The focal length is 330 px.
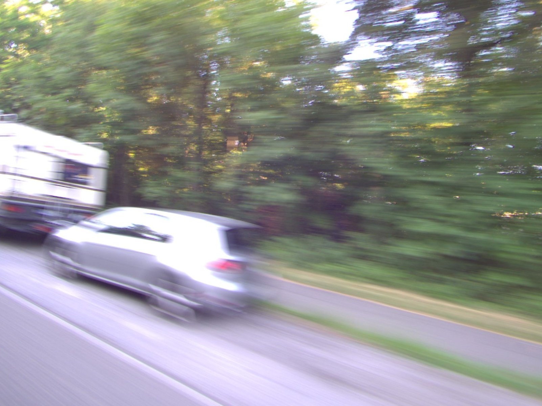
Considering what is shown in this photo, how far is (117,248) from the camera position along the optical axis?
199 inches

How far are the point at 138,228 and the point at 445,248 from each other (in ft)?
22.0

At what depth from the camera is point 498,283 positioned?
284 inches

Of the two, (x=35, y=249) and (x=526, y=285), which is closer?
(x=526, y=285)

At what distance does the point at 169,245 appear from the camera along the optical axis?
4.79 m

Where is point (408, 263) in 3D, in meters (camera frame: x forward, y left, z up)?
(8.36, -3.43, -1.45)

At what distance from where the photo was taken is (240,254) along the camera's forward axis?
4.84m

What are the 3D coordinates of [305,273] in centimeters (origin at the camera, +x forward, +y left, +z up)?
(854, -89, -175)

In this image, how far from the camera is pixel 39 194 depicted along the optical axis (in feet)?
25.4

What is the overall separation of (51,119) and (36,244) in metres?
11.3

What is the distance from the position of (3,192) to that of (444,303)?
32.5 feet

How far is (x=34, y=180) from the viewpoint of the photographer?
770cm

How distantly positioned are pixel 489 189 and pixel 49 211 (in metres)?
10.0

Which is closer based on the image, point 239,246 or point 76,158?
point 239,246

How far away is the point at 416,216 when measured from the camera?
831 cm

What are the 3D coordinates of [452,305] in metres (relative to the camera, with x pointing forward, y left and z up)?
(7.18, -3.90, -2.12)

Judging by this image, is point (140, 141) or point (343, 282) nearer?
point (343, 282)

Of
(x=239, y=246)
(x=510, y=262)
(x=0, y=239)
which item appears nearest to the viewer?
(x=239, y=246)

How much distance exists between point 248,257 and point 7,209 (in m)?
5.95

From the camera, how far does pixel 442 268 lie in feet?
26.5

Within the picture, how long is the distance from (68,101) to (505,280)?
1740 cm

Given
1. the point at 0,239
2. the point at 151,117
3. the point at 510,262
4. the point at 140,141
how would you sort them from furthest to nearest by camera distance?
the point at 140,141 > the point at 151,117 > the point at 0,239 > the point at 510,262

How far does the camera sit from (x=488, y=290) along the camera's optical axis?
7462 millimetres
